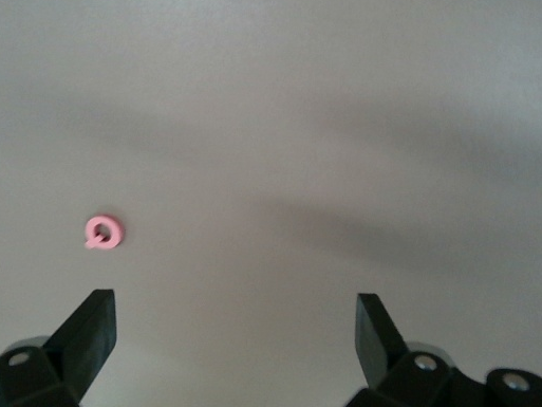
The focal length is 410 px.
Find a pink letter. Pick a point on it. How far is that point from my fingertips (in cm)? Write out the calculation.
Where the fingertips would meet: at (236, 312), depth ≈ 16.4 cm
Pink letter: at (104, 233), depth ≈ 37.1 cm
Ahead = object depth - fingertip depth = 37.1 - 16.4 = 20.7 cm
Right of the fingertips ≈ -13.3 cm
Down from the fingertips ≈ 0.6 cm
Distance = √(ahead² + right² + down²) = √(20.7² + (-13.3)² + 0.6²) = 24.6 cm
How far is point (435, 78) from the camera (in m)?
0.30
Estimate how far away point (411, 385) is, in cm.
9.6
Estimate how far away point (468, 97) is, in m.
0.30
